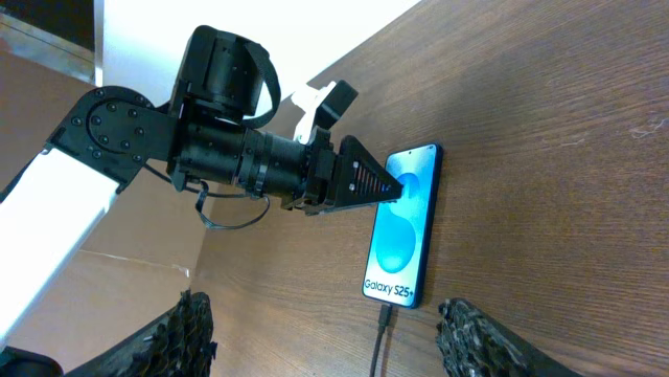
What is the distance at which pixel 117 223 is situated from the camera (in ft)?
2.868

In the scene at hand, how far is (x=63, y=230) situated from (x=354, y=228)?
27.9 cm

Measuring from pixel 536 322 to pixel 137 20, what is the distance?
2.441 feet

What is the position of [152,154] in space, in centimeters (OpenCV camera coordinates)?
(-13.9, -2.5, 26.1)

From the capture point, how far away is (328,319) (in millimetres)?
398

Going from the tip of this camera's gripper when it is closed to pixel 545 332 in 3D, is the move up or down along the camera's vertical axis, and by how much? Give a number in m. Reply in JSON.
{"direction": "down", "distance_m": 0.058}

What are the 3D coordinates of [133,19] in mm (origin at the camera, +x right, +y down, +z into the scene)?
(-363, -307, 616)

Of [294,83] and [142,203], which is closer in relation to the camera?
[294,83]

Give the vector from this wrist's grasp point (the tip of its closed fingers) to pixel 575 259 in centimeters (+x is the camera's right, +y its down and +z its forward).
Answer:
(15.6, 1.1, 12.0)

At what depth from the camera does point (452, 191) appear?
0.310m

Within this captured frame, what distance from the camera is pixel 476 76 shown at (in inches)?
13.01

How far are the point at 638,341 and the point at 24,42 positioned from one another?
49.36 inches

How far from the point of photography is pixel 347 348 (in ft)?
1.171

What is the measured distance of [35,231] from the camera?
0.765 ft

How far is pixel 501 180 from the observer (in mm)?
274

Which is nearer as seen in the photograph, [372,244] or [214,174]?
[214,174]

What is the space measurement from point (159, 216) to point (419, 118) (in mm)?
804

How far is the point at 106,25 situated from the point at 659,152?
2.717ft

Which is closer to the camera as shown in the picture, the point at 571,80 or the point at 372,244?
the point at 571,80

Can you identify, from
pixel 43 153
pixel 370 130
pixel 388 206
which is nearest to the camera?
pixel 43 153

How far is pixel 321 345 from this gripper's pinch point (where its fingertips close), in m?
0.335

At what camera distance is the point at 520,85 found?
28.7 centimetres

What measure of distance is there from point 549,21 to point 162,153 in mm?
336

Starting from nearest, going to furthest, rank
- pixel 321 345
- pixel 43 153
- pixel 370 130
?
pixel 43 153 < pixel 321 345 < pixel 370 130

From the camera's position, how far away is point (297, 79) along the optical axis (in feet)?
2.286

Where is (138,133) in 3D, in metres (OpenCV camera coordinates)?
(-0.147, -0.041, 0.256)

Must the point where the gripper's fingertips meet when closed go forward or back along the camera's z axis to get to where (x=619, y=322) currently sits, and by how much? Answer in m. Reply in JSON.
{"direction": "forward", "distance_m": 0.093}
